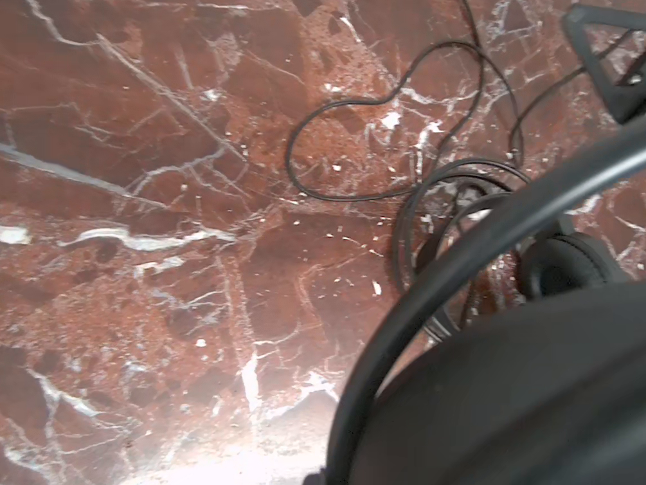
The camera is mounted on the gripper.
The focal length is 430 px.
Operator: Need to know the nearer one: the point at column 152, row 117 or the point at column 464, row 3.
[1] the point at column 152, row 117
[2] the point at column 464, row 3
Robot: 1
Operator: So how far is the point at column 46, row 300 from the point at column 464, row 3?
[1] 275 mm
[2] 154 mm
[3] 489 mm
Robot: 3
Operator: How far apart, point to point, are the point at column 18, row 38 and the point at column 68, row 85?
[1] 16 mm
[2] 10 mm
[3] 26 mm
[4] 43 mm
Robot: 4
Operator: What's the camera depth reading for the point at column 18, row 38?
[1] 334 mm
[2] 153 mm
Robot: 1
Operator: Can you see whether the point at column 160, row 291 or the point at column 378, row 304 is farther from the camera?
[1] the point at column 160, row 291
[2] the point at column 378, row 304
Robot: 2
